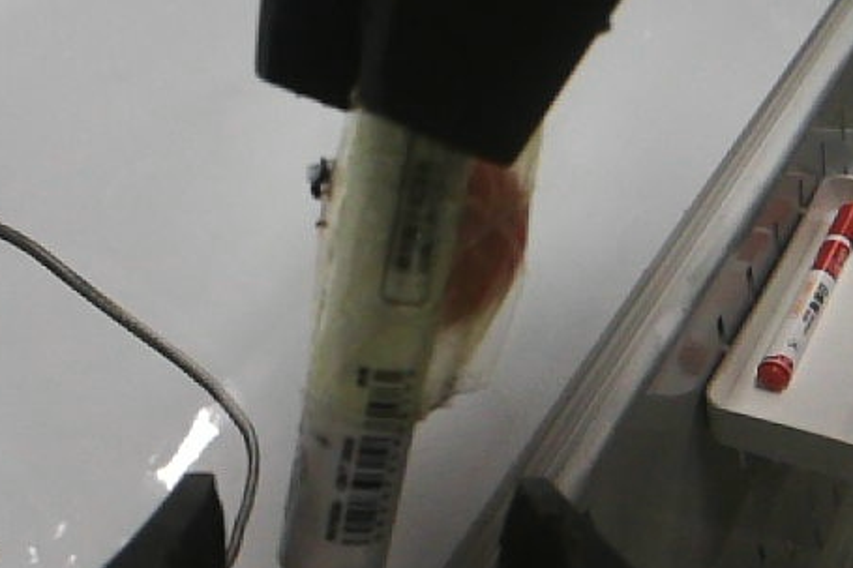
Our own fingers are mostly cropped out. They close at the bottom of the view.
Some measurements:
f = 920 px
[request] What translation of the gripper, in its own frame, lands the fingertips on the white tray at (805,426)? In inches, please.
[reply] right by 8.2 in, then down by 5.7 in, then forward by 11.0 in
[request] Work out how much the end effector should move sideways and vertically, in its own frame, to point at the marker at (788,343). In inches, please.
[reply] right by 8.6 in, then down by 4.9 in
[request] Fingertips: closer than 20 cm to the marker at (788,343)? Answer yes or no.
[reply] no
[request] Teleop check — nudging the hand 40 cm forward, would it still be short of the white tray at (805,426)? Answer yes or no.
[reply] no
